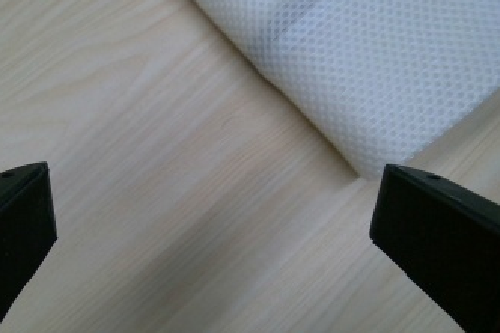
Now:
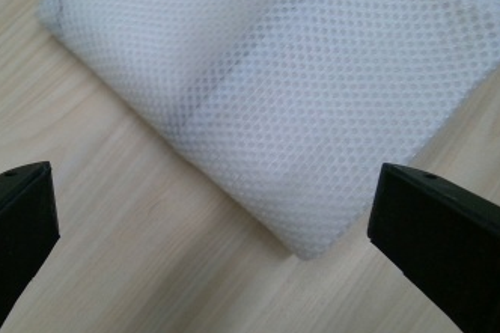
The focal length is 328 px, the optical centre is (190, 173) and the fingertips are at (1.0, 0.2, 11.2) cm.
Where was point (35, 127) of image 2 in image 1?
[120, 34]
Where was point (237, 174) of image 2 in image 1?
[313, 96]
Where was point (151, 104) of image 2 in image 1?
[237, 26]
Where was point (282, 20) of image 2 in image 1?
out of view
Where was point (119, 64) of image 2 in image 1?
out of view
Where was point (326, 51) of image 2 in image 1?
out of view
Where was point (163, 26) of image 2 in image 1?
out of view
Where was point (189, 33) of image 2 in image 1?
out of view
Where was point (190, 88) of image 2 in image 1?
[278, 12]
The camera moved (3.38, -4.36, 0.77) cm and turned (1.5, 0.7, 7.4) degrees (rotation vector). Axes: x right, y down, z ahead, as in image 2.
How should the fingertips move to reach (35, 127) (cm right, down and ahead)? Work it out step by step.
Match in image 1: (120, 34)
Lens distortion: small
With the camera's turn undone = (120, 34) rotated by (-1.5, -0.7, -7.4) degrees = (100, 54)
Disparity in y = 54 − 127 = -73 px
Pixels from centre = 54 − 173 = -119 px
Depth = (focal length × move down − pixels from centre × move ahead) ÷ disparity = (328 × (-4.36) − (-119) × 0.77) ÷ (-73) = (-1430.08 − (-91.63)) ÷ (-73) = -1338.45 ÷ (-73) = 18.3 cm
Right of the camera = (x − centre x) × depth ÷ focal length = (35 − 190) × 18.3 ÷ 328 = -8.6 cm
Down from the camera = (y − centre y) × depth ÷ focal length = (127 − 173) × 18.3 ÷ 328 = -2.6 cm
Offset = (right, down, depth) − fingertips = (-8.6, -2.6, 18.3) − (1.0, 0.2, 11.2) = (-9.6, -2.8, 7.1) cm
Is that point where the fingertips would close? no
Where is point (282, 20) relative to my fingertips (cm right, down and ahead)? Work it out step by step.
Match in image 1: out of view, so can't triangulate
Depth by eye ≈ 16.2 cm
Right of the camera = (x − centre x) × depth ÷ focal length = (282 − 190) × 16.2 ÷ 328 = 4.5 cm
Down from the camera = (y − centre y) × depth ÷ focal length = (20 − 173) × 16.2 ÷ 328 = -7.6 cm
Offset = (right, down, depth) − fingertips = (4.5, -7.6, 16.2) − (1.0, 0.2, 11.2) = (3.5, -7.8, 5.0) cm
Is that point where the fingertips would close? no
